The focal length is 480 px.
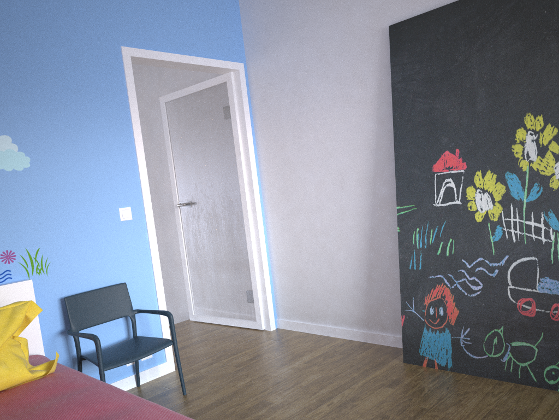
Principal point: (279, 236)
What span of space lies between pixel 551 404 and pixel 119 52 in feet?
10.1

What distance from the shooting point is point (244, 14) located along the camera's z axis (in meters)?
3.72

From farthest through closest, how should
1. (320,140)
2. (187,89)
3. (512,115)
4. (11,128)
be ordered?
1. (187,89)
2. (320,140)
3. (11,128)
4. (512,115)

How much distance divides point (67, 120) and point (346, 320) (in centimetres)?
224

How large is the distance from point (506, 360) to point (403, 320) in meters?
0.61

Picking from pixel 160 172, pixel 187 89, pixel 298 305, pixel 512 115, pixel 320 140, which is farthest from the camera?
pixel 160 172

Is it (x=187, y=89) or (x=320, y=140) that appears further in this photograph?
(x=187, y=89)

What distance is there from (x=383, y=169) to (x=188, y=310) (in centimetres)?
267

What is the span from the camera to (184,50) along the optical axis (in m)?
3.38

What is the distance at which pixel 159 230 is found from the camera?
5.02 metres

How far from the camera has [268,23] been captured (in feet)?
11.7

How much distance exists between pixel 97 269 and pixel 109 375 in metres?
0.65

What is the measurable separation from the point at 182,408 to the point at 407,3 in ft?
8.64

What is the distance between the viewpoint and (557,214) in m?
2.31

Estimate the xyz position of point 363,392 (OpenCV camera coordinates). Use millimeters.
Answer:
(452, 832, 2588)

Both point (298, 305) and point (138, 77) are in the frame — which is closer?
point (298, 305)

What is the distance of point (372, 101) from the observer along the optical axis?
3074 mm

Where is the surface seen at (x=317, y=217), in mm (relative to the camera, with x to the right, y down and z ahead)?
(277, -136, 3528)

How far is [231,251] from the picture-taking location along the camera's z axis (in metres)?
4.07

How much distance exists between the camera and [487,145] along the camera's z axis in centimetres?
252

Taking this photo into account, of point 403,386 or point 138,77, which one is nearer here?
point 403,386

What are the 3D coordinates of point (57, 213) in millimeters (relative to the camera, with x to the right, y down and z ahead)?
(-1259, -131, 2742)

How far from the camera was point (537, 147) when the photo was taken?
92.6 inches
